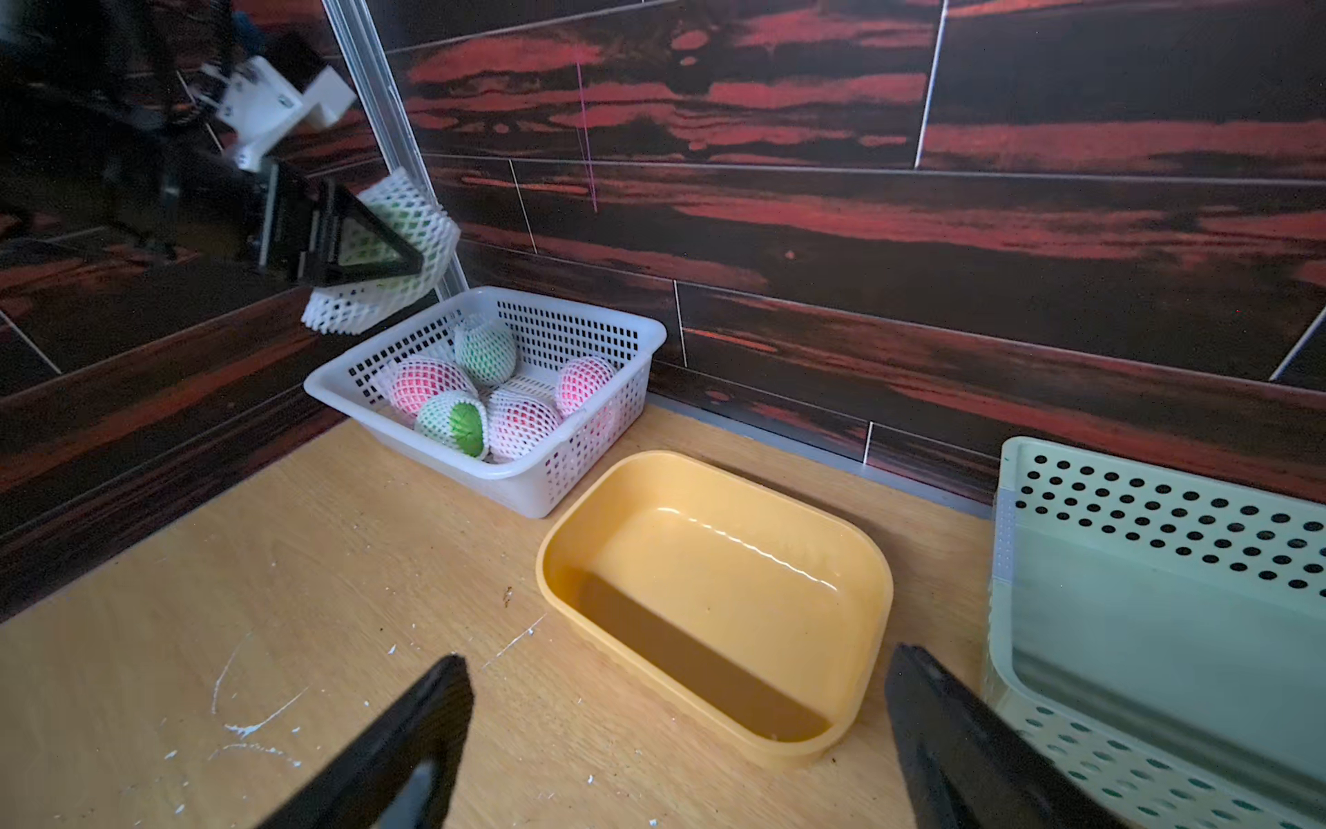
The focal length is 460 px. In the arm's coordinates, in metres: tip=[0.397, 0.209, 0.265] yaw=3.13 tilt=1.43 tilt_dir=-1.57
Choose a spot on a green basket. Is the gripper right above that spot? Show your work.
Green basket: at (1149, 501)
Where the gripper would land: below the image
Error right in the image: about 0.341 m
Error up in the image: about 0.201 m
Image right, in the arm's axes = (cos(yaw), sin(yaw)) = (cos(3.13), sin(3.13)) = (-1.000, 0.012)
Image up, in the arm's axes = (-sin(yaw), cos(yaw)) = (-0.012, -1.000)
Move = error right * image right + error up * image up = 0.341 * (-1.000, 0.012) + 0.201 * (-0.012, -1.000) = (-0.343, -0.197) m
Goal = tip + move = (0.397, 0.209) + (-0.343, -0.197) = (0.054, 0.012) m
Length of the move = sqrt((-0.343)^2 + (-0.197)^2) = 0.396 m
Lined up (within 0.02 m)? 0.396 >= 0.02, so no
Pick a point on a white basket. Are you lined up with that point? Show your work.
White basket: at (516, 474)
Where the gripper would land: below the image
Error right in the image: about -0.142 m
Error up in the image: about 0.232 m
Image right, in the arm's axes = (cos(yaw), sin(yaw)) = (cos(3.13), sin(3.13)) = (-1.000, 0.012)
Image up, in the arm's axes = (-sin(yaw), cos(yaw)) = (-0.012, -1.000)
Move = error right * image right + error up * image up = -0.142 * (-1.000, 0.012) + 0.232 * (-0.012, -1.000) = (0.139, -0.234) m
Goal = tip + move = (0.397, 0.209) + (0.139, -0.234) = (0.536, -0.025) m
Length of the move = sqrt(0.139^2 + (-0.234)^2) = 0.272 m
Lined up (within 0.02 m)? 0.272 >= 0.02, so no
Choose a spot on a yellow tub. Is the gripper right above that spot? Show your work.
Yellow tub: at (716, 597)
Where the gripper would land: below the image
Error right in the image: about 0.014 m
Error up in the image: about 0.183 m
Image right, in the arm's axes = (cos(yaw), sin(yaw)) = (cos(3.13), sin(3.13)) = (-1.000, 0.012)
Image up, in the arm's axes = (-sin(yaw), cos(yaw)) = (-0.012, -1.000)
Move = error right * image right + error up * image up = 0.014 * (-1.000, 0.012) + 0.183 * (-0.012, -1.000) = (-0.016, -0.183) m
Goal = tip + move = (0.397, 0.209) + (-0.016, -0.183) = (0.381, 0.026) m
Length of the move = sqrt((-0.016)^2 + (-0.183)^2) = 0.184 m
Lined up (within 0.02 m)? 0.184 >= 0.02, so no
